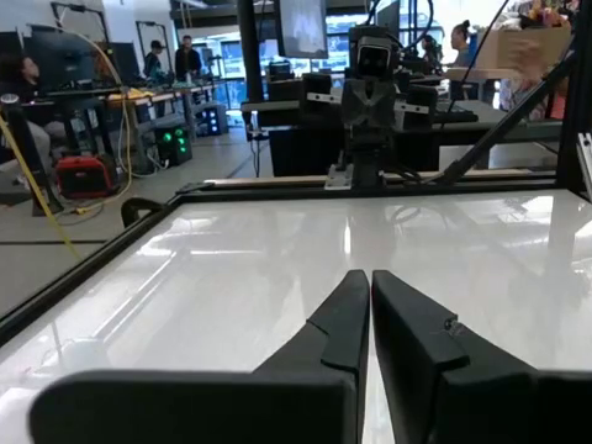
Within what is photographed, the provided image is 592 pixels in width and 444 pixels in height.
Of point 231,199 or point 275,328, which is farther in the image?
point 231,199

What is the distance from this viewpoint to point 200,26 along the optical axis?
524.9 cm

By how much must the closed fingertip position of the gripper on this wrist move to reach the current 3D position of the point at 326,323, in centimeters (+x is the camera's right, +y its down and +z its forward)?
(-1.5, -0.1, -3.4)

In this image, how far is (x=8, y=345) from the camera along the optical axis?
43.6 centimetres

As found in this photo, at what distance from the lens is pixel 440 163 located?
109.7 centimetres

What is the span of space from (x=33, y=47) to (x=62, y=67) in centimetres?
27.3

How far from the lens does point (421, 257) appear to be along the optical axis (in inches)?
20.47

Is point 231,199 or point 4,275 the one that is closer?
point 231,199

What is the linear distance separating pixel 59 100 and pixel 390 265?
4.716 m

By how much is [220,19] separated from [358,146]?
5.235 metres

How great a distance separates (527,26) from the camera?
224.0 centimetres

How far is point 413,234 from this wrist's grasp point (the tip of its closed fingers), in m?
0.509

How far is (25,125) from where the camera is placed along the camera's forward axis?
13.166 ft

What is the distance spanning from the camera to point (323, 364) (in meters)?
0.060

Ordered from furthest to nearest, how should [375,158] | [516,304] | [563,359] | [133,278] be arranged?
[375,158]
[133,278]
[516,304]
[563,359]

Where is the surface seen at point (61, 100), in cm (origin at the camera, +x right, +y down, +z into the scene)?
(-237.9, -123.8, 429.6)

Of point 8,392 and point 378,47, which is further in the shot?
point 378,47

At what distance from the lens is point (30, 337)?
0.447 m

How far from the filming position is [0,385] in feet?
1.243

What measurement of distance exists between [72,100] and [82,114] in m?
0.179

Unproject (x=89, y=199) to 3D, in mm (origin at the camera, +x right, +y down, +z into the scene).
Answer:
(-2168, -240, 4427)

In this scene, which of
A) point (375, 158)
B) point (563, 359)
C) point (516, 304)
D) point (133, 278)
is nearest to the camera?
point (563, 359)

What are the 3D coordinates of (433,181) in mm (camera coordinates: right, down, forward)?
(270, -79, 761)

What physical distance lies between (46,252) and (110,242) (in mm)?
2941

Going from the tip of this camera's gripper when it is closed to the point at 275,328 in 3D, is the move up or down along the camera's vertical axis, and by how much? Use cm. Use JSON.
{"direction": "down", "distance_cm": 8.9}

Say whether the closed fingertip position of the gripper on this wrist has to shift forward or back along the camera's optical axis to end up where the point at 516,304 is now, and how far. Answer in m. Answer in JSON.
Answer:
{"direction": "forward", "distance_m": 0.290}

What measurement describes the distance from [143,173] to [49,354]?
16.152 feet
